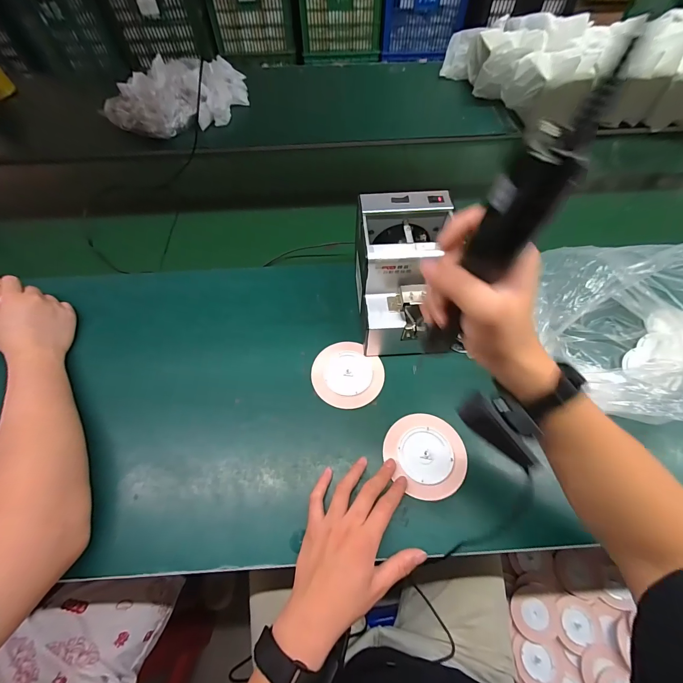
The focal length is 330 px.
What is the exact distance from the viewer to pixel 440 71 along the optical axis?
3.037 ft

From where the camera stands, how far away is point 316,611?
30.6 cm

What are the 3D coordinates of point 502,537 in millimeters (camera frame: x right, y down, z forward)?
(179, 218, 363)

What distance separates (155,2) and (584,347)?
2.178 m

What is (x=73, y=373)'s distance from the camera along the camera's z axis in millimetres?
462

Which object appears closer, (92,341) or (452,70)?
(92,341)

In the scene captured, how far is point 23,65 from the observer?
5.223 feet

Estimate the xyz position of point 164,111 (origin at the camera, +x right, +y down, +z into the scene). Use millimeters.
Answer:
(-425, -552, 782)

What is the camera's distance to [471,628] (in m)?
0.460

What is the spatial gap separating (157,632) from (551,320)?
757 mm

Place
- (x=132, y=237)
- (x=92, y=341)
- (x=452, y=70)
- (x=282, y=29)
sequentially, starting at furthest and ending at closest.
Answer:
(x=282, y=29) > (x=452, y=70) > (x=132, y=237) > (x=92, y=341)

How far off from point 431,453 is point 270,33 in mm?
2293

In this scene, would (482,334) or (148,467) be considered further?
(148,467)

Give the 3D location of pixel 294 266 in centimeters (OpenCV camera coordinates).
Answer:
(-8.6, -13.6, 59.1)

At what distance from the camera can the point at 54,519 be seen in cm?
33.5

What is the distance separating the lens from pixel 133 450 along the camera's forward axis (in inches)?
16.36

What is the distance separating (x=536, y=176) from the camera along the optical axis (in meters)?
0.170

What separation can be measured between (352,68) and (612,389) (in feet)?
3.545

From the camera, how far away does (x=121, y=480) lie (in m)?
0.401

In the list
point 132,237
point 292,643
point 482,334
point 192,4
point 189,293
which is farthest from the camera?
point 192,4

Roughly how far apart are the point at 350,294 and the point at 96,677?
2.144 ft

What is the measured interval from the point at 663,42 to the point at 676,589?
98.3 cm

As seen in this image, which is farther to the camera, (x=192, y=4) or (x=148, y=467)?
(x=192, y=4)
